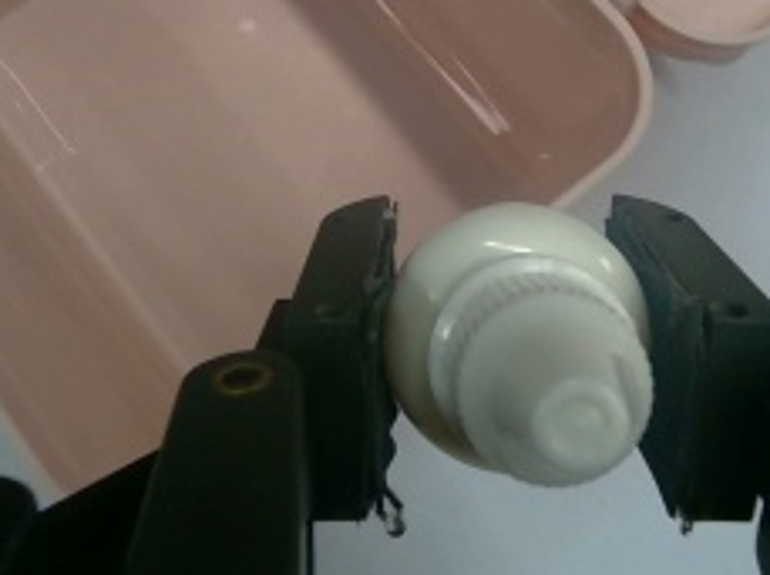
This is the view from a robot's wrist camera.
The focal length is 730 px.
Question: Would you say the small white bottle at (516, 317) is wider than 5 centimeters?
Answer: no

